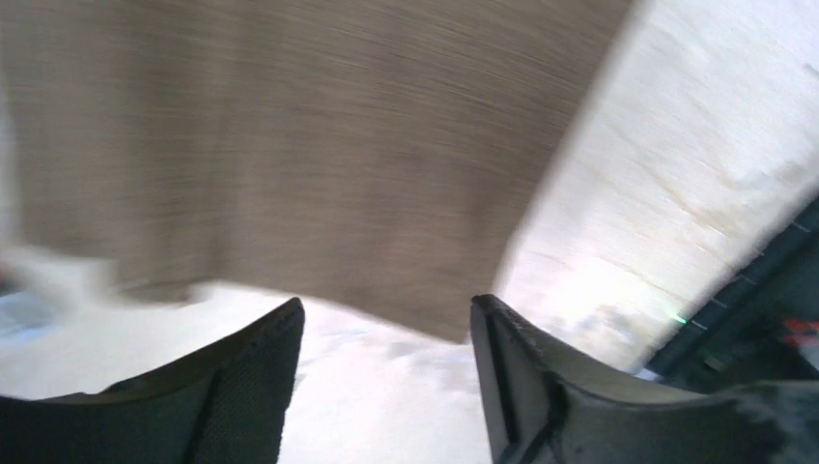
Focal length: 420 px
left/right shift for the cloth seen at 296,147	Left 0.042 m
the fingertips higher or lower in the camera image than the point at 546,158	Lower
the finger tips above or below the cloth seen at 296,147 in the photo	Below
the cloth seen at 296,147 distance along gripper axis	0.064 m
